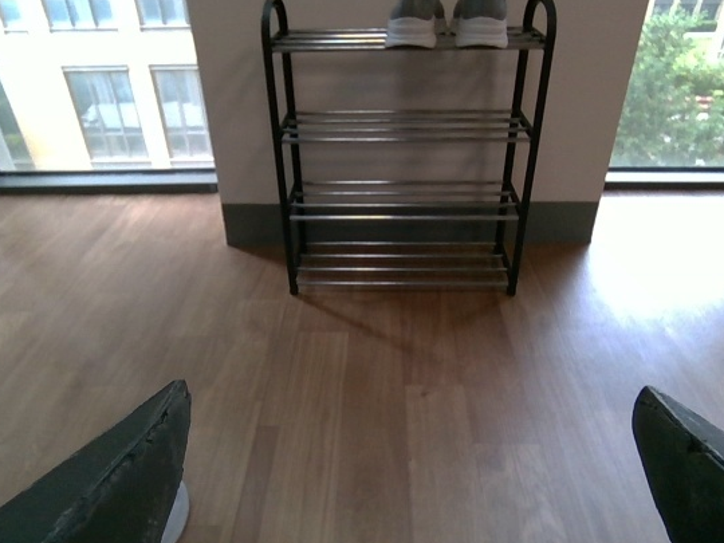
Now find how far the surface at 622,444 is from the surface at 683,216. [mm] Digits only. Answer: 930
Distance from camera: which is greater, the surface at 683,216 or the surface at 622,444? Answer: surface at 683,216
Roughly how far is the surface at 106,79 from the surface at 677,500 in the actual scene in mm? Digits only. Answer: 1904
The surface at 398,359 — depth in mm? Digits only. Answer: 981
